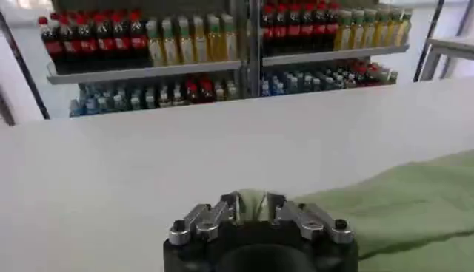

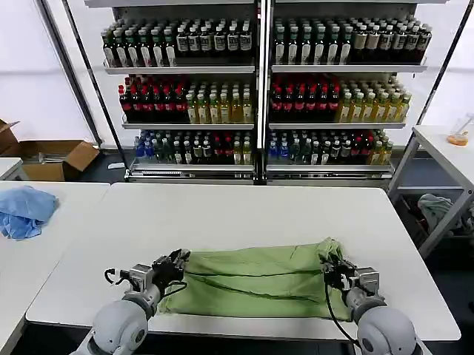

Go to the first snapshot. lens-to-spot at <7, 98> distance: 165.8 centimeters
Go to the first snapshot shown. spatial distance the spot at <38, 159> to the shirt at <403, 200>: 52.9 centimeters
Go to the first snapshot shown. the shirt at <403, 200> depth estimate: 28.5 centimeters
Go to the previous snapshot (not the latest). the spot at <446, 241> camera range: 23.9 centimeters
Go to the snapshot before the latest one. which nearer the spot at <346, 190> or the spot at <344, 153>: The spot at <346, 190>
